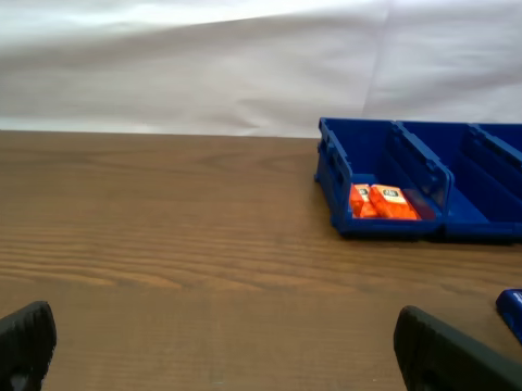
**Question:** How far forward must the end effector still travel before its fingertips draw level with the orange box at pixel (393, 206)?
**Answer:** Approx. 0.272m.

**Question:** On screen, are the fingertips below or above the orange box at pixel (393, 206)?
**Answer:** Below.

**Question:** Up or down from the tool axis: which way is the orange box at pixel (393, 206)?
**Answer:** Down.

